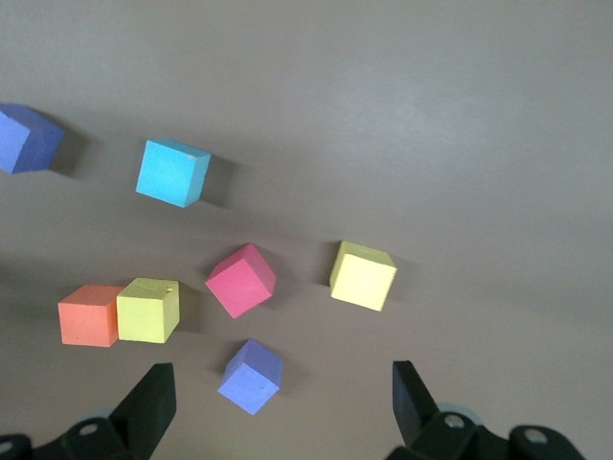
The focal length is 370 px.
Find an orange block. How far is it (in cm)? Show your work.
Position in the image: (88, 311)
Opposite edges: (87, 344), (91, 285)
Apparent span = √((91 - 87)² + (344 - 285)²) = 59 px
Real span ≈ 7.9 cm
Distance from the camera = focal length · real span / apparent span = 370 · 7.9 / 59 = 49.5 cm
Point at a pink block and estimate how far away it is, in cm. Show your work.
Position in the image: (241, 282)
Opposite edges: (217, 299), (266, 264)
Apparent span = √((266 - 217)² + (299 - 264)²) = 60 px
Real span ≈ 7.6 cm
Distance from the camera = focal length · real span / apparent span = 370 · 7.6 / 60 = 46.9 cm
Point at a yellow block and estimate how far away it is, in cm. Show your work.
Position in the image: (147, 304)
Opposite edges: (117, 310), (179, 310)
Apparent span = 179 - 117 = 62 px
Real span ≈ 7.8 cm
Distance from the camera = focal length · real span / apparent span = 370 · 7.8 / 62 = 46.5 cm
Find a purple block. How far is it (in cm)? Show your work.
Position in the image: (31, 139)
Opposite edges: (32, 109), (32, 171)
Apparent span = 171 - 109 = 62 px
Real span ≈ 7.5 cm
Distance from the camera = focal length · real span / apparent span = 370 · 7.5 / 62 = 44.8 cm
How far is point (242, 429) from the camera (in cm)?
57.8
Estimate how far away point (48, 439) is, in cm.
59.1
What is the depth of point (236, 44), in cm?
43.0
